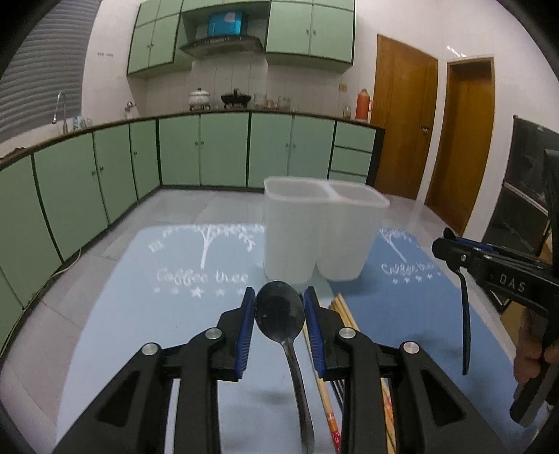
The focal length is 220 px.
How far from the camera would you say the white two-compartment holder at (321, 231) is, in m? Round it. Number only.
0.24
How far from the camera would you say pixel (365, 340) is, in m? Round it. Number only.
0.07
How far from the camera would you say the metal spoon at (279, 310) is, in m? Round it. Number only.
0.11
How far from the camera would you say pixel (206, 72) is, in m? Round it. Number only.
1.77
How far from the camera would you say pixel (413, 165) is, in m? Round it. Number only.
2.21
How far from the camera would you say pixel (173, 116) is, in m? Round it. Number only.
1.59
